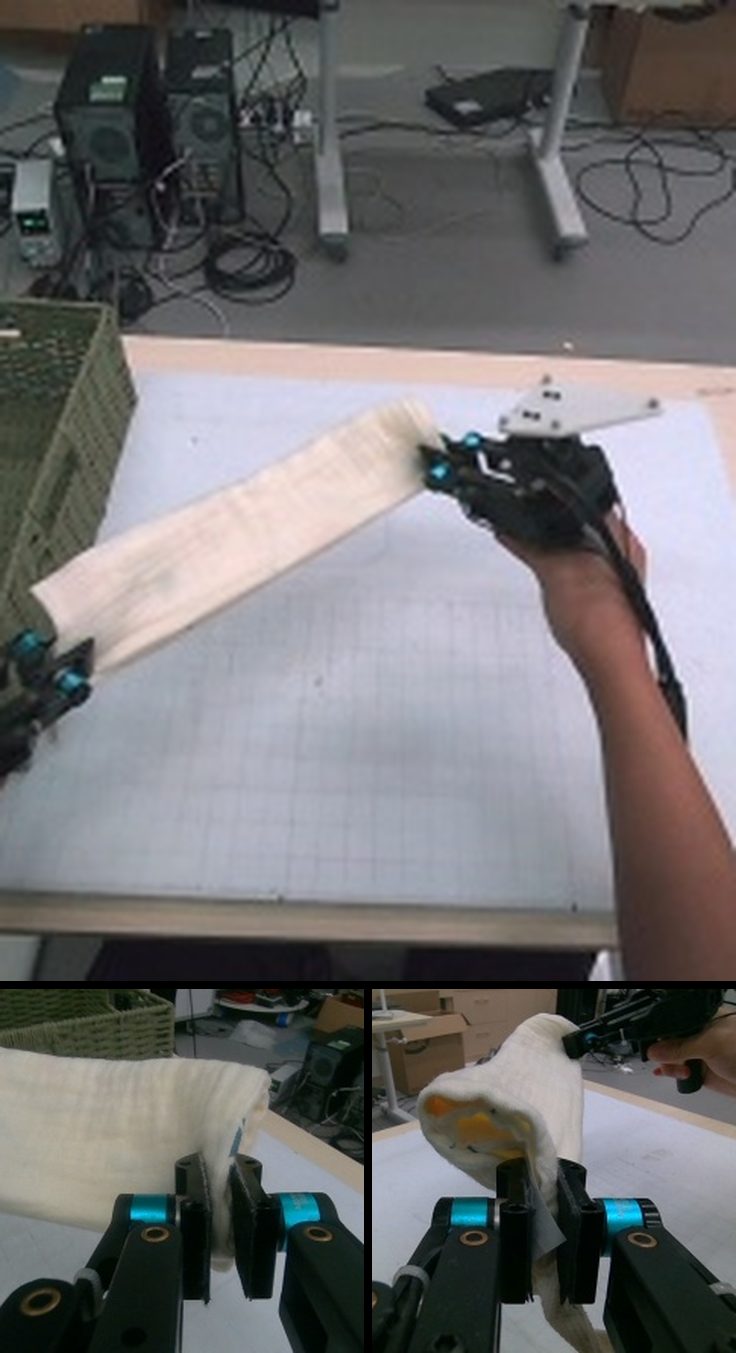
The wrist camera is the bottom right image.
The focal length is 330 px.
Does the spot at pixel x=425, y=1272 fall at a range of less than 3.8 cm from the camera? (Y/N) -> N
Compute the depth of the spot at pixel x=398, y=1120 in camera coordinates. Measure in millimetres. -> 1964
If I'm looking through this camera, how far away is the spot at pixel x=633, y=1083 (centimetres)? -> 294.5
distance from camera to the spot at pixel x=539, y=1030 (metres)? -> 0.314
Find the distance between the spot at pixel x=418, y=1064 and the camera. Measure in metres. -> 2.285
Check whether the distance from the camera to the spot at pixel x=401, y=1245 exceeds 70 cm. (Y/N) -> N
